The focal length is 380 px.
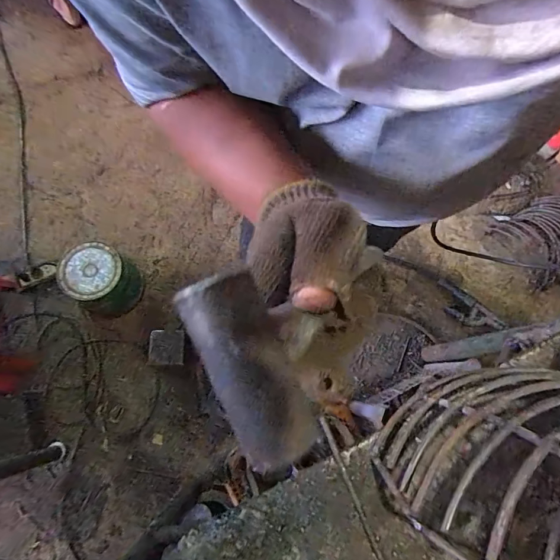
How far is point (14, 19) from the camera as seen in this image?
151.6cm

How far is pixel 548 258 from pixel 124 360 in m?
1.366

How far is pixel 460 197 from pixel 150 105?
0.294 metres

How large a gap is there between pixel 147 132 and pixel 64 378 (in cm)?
84.9

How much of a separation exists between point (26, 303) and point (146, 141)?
25.86 inches

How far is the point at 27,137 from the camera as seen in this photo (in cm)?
134.3

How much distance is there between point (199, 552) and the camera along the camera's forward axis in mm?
267

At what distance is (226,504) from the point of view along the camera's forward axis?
0.991 m

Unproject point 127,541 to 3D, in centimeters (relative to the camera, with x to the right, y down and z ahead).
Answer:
(-41.0, 70.3, 103.4)

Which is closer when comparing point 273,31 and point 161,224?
point 273,31

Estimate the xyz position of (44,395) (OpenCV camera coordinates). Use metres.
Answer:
(-0.640, 0.313, 1.044)

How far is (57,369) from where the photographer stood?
108.2cm

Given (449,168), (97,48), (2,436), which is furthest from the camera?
(97,48)

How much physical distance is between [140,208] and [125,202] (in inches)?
2.24

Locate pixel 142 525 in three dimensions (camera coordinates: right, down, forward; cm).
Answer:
(-37.5, 67.1, 105.2)

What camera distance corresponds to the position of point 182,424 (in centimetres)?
110.0

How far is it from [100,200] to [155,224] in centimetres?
20.6

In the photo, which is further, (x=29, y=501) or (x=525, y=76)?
(x=29, y=501)

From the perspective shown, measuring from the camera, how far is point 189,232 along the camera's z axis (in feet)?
4.193

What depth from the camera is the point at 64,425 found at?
3.418ft

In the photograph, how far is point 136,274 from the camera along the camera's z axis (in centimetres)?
120.4

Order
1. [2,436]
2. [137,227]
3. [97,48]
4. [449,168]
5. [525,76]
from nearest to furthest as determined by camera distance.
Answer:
[525,76] < [449,168] < [2,436] < [137,227] < [97,48]

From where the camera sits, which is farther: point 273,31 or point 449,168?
point 449,168
